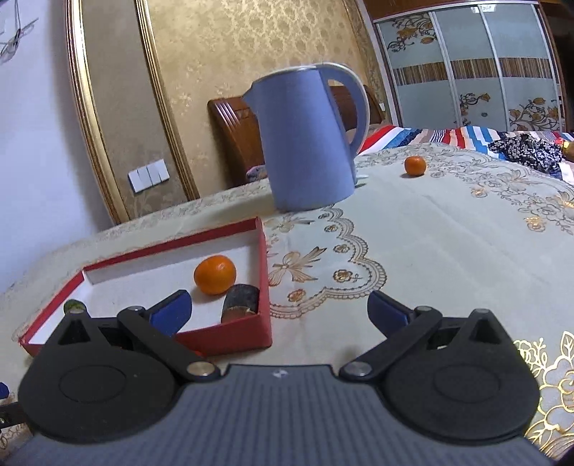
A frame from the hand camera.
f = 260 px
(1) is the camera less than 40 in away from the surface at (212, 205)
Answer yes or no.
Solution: Yes.
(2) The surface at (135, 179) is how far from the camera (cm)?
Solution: Around 98.3 cm.
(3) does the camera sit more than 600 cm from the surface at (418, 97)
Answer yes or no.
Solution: No.
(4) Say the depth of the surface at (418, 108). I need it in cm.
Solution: Around 289.7 cm.
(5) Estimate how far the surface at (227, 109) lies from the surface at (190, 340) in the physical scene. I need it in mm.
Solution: Around 1281 mm.
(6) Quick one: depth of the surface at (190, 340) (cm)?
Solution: Around 17.7 cm.
